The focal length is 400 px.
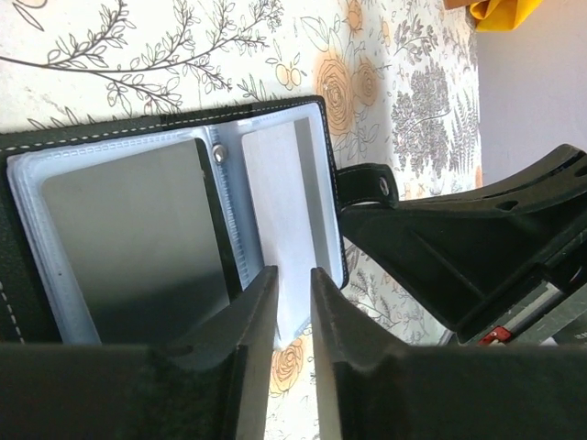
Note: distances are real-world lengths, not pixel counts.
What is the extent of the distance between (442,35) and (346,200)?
26.1 cm

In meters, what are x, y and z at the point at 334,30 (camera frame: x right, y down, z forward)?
(0.022, -0.104, 0.215)

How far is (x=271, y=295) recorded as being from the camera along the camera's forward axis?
117 mm

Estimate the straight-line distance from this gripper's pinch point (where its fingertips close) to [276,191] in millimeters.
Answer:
34

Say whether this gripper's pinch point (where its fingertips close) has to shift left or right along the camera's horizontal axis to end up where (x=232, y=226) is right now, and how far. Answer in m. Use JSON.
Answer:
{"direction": "left", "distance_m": 0.023}

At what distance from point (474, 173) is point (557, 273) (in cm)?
35.1

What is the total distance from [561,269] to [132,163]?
7.10 inches

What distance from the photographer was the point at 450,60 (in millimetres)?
398

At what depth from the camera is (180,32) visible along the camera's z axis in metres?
0.14

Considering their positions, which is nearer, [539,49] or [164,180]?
[164,180]

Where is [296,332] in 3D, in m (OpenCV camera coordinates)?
(0.001, 0.048, 0.168)

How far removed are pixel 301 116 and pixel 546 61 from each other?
0.47 meters

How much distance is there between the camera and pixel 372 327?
0.09 meters

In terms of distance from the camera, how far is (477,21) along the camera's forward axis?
474mm

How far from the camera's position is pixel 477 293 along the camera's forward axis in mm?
186

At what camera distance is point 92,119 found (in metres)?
0.11

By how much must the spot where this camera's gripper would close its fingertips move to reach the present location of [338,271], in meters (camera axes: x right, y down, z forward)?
(0.023, 0.007, 0.056)

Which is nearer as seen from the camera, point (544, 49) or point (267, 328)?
point (267, 328)

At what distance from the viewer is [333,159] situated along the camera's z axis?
20.8cm

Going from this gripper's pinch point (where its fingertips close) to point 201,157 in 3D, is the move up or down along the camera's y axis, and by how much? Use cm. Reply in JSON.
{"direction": "up", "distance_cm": 4.1}

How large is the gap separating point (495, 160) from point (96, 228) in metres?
0.57

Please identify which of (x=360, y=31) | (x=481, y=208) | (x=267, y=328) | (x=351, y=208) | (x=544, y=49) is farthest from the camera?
(x=544, y=49)

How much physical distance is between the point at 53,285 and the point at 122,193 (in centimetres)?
2.9

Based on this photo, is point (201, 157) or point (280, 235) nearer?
point (201, 157)

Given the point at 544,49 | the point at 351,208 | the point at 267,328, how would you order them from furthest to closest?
the point at 544,49 → the point at 351,208 → the point at 267,328

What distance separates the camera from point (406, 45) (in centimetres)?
30.2

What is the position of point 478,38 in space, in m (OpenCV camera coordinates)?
(0.246, -0.243, 0.519)
